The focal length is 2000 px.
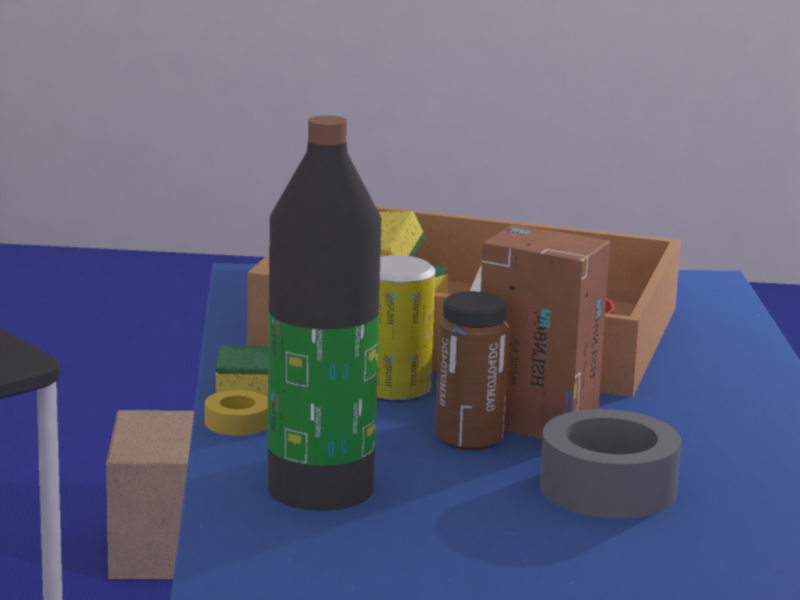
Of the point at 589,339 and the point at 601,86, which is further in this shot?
the point at 601,86

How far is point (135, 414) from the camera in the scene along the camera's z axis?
3354 millimetres

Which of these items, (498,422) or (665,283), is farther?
(665,283)

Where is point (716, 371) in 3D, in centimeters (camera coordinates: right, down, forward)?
(30.4, 6.9, 192.3)

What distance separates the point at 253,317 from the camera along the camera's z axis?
1939 millimetres

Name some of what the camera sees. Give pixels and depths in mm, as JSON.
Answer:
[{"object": "jar", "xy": [472, 370], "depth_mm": 1695}, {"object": "bottle", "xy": [323, 329], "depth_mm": 1552}]

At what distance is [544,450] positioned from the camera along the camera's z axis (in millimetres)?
1638

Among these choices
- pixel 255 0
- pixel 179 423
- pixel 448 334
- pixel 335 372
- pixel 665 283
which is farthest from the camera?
pixel 255 0

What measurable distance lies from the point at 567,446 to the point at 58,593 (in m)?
1.555

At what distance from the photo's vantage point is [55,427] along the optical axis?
2.912m

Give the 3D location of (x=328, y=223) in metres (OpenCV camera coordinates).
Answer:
(-0.055, -0.058, 1.528)

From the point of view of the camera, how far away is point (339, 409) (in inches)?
62.11

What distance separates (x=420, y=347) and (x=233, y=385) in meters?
0.174

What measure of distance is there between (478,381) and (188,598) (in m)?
0.359

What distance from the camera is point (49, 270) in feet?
15.418

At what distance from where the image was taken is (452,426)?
171.7 cm

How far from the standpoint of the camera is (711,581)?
1509mm

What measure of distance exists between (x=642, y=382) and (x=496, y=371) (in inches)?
9.39
